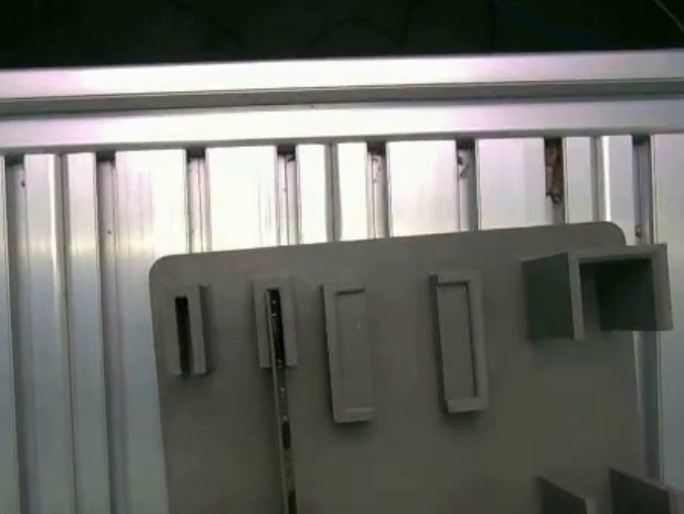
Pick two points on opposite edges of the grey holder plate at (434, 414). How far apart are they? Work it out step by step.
Real size ≈ 20.6 cm
Edge pixels: (167, 476), (639, 438)
Size in the image = √((639 − 167)² + (476 − 438)²) = 474 px
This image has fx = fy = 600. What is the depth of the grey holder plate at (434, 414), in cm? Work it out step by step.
Distance from the camera = focal length × real size ÷ size in the image = 600 × 20.6 ÷ 474 = 26.1 cm
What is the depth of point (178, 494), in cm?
25.9
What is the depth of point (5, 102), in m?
0.262
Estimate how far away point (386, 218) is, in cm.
26.7
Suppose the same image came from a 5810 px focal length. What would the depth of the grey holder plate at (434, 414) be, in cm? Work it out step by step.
Distance from the camera = focal length × real size ÷ size in the image = 5810 × 20.6 ÷ 474 = 252.5 cm
